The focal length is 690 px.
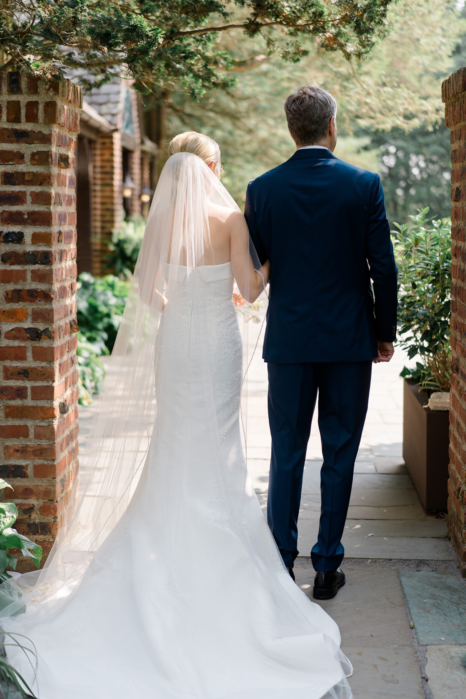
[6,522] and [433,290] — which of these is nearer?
[6,522]

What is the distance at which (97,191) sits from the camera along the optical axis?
1130 cm

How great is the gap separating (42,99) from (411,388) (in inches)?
114

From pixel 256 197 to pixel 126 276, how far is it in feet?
28.3

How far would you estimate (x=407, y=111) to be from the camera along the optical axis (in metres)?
9.09

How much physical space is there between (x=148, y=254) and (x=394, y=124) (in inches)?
283

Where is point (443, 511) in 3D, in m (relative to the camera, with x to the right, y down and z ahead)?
(1.25, 0.96, 4.07)

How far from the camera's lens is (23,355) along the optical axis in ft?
10.4

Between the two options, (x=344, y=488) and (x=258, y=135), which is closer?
(x=344, y=488)

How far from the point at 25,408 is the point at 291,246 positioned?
4.69 ft

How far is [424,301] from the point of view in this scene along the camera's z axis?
417 cm

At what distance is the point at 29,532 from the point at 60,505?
0.19 m

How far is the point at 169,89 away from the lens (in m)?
4.18

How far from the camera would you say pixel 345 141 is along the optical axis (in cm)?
1886

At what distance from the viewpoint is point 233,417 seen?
3.02 meters

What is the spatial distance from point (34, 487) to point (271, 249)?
61.2 inches

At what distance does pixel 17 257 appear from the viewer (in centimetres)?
312

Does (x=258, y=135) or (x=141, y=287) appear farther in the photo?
(x=258, y=135)

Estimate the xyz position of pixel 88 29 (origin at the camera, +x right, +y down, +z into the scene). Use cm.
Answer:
(-60, -133, 286)

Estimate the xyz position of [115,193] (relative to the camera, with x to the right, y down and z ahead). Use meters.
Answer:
(-1.95, -2.58, 11.37)

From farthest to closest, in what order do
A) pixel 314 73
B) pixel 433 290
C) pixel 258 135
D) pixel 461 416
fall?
pixel 258 135
pixel 314 73
pixel 433 290
pixel 461 416

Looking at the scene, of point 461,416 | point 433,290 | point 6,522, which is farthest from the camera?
point 433,290

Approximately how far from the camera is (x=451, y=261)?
3586mm
